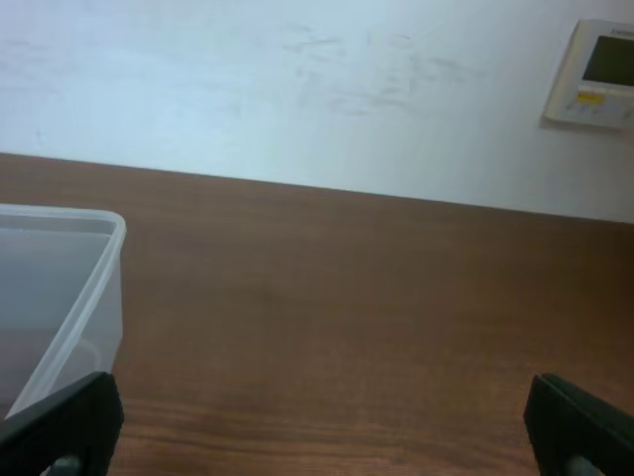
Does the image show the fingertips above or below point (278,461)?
above
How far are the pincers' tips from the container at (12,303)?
~12.1 inches
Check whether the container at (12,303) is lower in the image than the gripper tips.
no
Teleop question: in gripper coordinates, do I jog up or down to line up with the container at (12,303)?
down
